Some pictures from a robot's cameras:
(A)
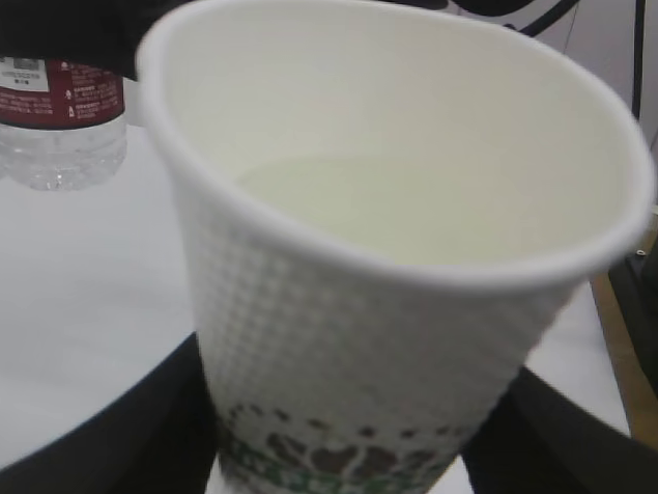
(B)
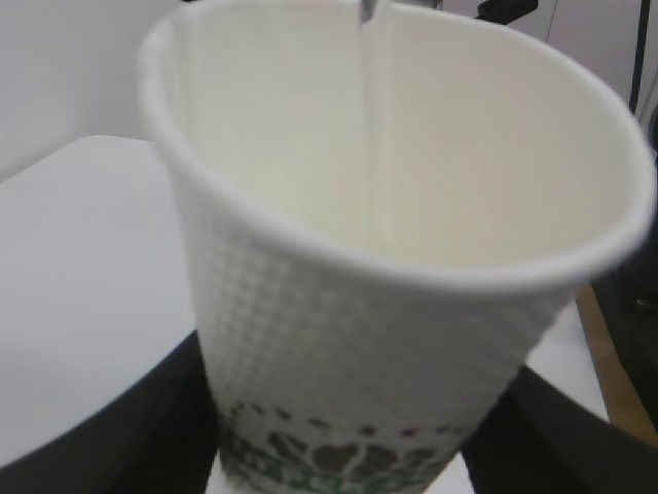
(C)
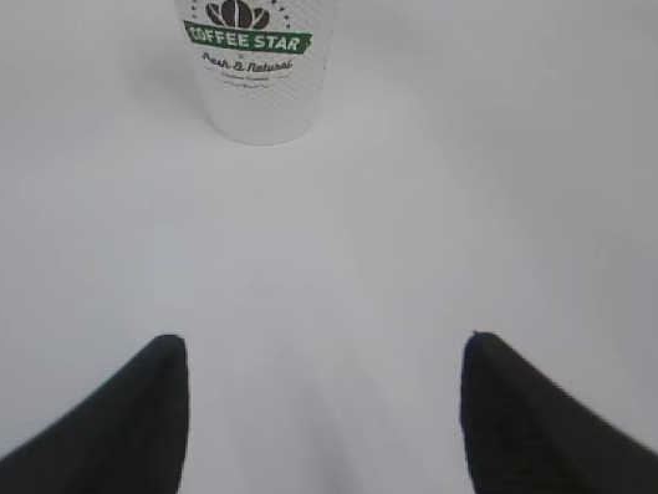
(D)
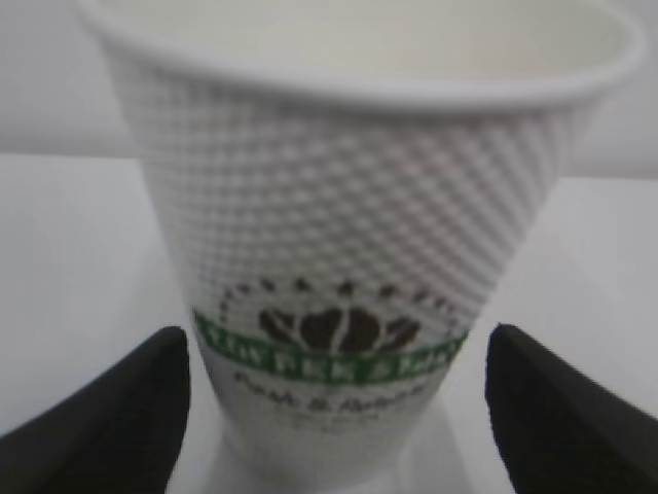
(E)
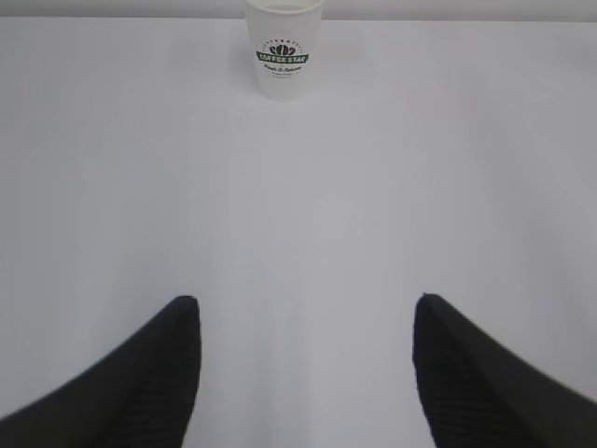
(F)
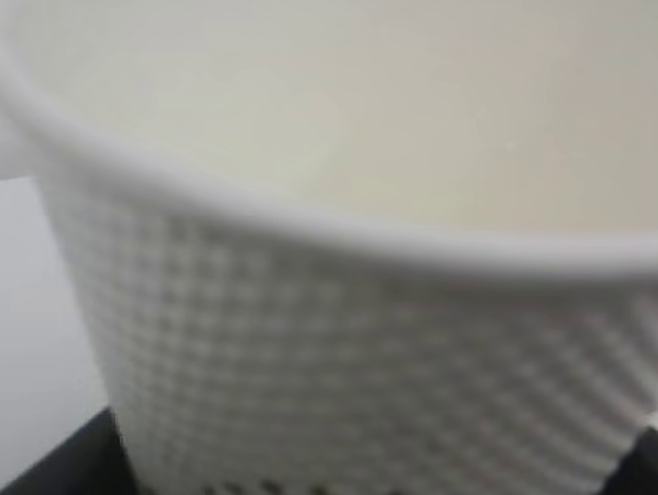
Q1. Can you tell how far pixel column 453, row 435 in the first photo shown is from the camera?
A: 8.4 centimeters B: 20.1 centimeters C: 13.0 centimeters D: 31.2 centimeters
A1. A: 8.4 centimeters

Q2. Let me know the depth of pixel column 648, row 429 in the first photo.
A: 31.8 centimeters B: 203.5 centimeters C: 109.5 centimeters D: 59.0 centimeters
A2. A: 31.8 centimeters

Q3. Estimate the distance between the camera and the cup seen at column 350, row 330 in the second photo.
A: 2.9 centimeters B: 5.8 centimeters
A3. B: 5.8 centimeters

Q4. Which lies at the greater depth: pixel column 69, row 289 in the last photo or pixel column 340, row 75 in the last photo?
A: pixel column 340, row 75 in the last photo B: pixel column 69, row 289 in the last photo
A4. B: pixel column 69, row 289 in the last photo

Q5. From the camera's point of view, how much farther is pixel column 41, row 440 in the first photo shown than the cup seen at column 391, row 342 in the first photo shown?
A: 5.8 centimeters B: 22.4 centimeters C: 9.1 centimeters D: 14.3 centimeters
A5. B: 22.4 centimeters

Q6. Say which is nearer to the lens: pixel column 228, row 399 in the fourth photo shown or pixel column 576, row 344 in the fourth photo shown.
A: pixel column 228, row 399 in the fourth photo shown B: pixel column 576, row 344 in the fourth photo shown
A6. A: pixel column 228, row 399 in the fourth photo shown

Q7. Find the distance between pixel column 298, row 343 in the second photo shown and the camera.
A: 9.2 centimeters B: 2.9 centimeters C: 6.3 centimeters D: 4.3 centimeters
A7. C: 6.3 centimeters

